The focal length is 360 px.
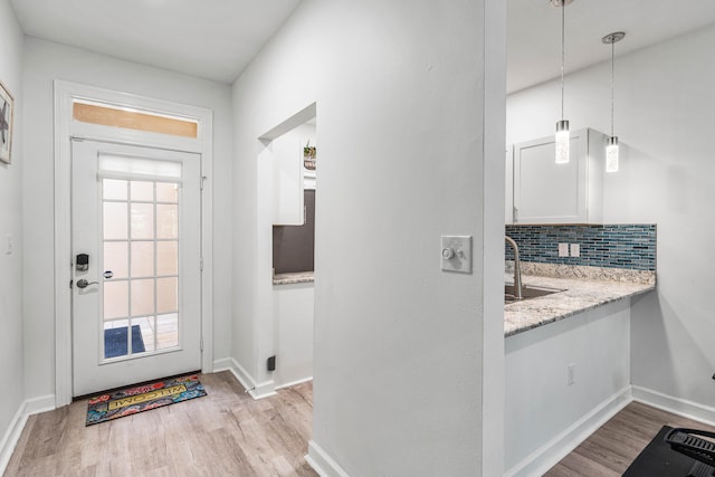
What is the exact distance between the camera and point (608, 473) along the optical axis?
1844 mm

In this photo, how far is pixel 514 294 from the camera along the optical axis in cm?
243

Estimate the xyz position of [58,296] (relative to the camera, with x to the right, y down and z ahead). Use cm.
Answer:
(-218, 42, 260)

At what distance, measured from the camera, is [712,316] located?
2.36m

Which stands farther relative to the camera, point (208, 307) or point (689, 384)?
point (208, 307)

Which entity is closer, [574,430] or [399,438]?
[399,438]

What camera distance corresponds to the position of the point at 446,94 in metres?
1.22

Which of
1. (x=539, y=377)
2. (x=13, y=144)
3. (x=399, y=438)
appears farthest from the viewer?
(x=13, y=144)

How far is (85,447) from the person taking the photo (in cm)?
210

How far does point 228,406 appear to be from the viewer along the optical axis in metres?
2.59

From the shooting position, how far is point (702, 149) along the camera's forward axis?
2.38 m

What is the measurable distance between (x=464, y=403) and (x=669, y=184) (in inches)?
97.0

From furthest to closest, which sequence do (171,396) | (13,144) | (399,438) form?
(171,396) → (13,144) → (399,438)

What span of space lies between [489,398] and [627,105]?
2.73 meters

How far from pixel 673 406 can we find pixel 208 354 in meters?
3.62

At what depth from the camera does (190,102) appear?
3.13 metres

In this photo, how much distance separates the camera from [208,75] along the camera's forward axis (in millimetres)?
3129

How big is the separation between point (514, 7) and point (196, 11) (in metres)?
1.97

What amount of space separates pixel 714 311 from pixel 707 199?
0.74 m

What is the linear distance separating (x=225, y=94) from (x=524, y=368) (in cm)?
324

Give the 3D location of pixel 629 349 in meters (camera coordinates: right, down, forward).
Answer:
(2.07, 0.84, 2.71)

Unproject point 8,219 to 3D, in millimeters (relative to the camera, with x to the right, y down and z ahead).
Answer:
(-2085, -113, 2131)

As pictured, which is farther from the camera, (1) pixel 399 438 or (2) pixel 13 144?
(2) pixel 13 144
